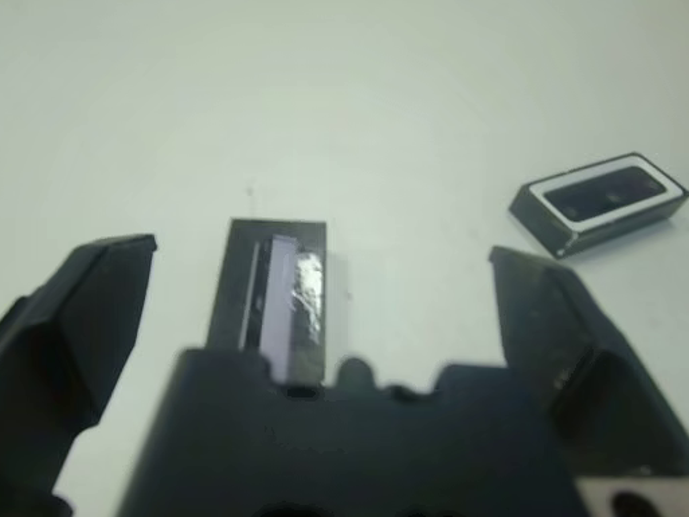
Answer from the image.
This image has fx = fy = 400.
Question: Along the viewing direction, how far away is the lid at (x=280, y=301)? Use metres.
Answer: 0.185m

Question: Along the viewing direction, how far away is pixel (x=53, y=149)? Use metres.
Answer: 0.277m

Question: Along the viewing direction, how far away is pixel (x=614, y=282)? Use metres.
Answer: 0.240m

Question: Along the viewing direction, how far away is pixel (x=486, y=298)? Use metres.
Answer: 0.226m

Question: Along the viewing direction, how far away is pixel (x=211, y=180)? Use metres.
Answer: 0.270m

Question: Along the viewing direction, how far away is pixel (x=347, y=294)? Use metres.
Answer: 0.219m

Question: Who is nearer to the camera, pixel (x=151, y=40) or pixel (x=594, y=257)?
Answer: Pixel (x=594, y=257)

